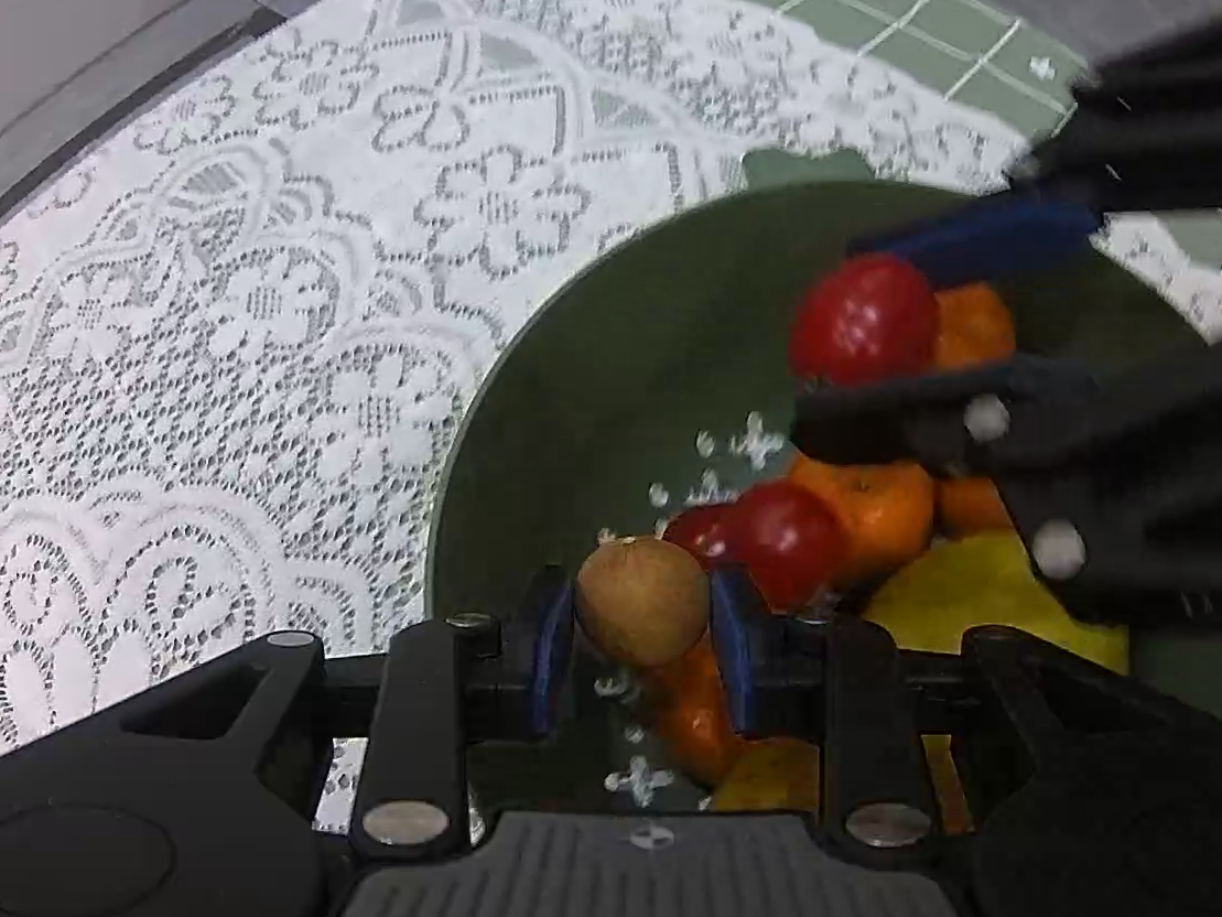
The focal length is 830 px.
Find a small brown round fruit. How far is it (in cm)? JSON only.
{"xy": [642, 590], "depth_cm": 14.5}
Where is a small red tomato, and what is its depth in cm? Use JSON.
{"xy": [868, 322], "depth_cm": 15.3}
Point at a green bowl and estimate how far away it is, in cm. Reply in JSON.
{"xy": [642, 396], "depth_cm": 21.6}
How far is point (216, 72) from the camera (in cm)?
37.1
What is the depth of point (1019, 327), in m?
0.210
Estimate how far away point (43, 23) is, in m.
0.981
